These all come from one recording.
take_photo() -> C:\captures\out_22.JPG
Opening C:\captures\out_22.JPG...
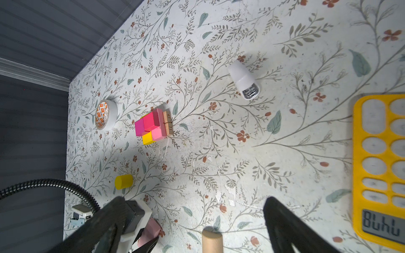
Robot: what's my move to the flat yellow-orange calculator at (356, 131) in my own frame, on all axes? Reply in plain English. The fingertips need to go 18.0cm to the right, 1.0cm up and 7.2cm forward.
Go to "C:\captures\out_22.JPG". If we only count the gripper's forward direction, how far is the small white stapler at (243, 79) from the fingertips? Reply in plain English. The small white stapler at (243, 79) is 13.7cm ahead.
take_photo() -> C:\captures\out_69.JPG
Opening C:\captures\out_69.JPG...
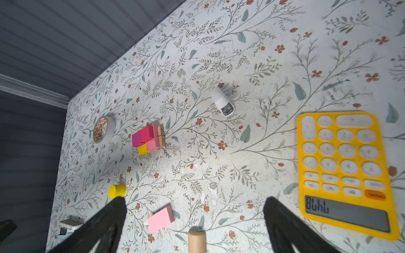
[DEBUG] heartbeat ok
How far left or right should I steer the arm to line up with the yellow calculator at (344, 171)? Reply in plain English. From here, 19.3cm to the right.
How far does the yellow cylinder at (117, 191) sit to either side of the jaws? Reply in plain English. 19.9cm to the left, more or less.
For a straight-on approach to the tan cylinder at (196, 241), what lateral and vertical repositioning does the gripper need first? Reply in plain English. Slide 0.5cm to the right and 20.0cm down.
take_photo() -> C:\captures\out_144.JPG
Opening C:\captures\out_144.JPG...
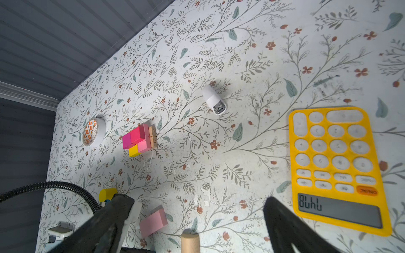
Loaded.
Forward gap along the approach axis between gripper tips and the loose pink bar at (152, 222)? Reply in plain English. 11.1cm in the pointing direction.
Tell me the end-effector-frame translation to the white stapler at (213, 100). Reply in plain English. That's 3.5cm to the right, 0.9cm up and 18.1cm forward.
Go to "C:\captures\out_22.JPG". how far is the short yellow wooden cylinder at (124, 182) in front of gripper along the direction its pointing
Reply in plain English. That'd be 18.7cm.
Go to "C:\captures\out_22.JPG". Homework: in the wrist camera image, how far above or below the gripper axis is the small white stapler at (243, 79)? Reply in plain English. Nudge it 5.0cm up.
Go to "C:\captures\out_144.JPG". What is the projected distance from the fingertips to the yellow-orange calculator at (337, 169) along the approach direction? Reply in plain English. Roughly 7.2cm.
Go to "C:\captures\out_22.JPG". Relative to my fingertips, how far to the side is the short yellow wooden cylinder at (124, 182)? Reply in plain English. Probably 17.0cm to the left.
